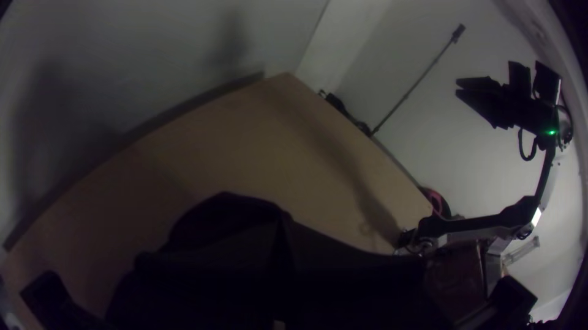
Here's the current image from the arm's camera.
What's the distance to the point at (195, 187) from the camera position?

The depth is 16.5 in.

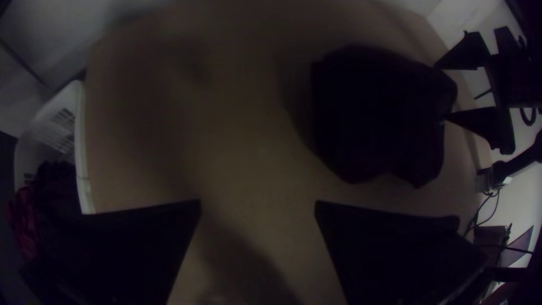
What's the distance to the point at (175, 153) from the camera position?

The depth is 10.0 in.

